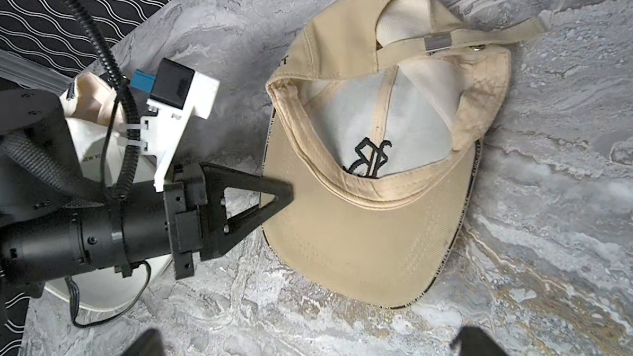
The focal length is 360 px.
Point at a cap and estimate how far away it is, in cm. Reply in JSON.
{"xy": [372, 231], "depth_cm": 31.4}
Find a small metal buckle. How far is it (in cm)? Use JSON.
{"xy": [438, 43], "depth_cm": 29.4}
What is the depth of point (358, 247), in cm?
31.9
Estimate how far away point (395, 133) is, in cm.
32.9
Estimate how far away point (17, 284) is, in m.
0.251
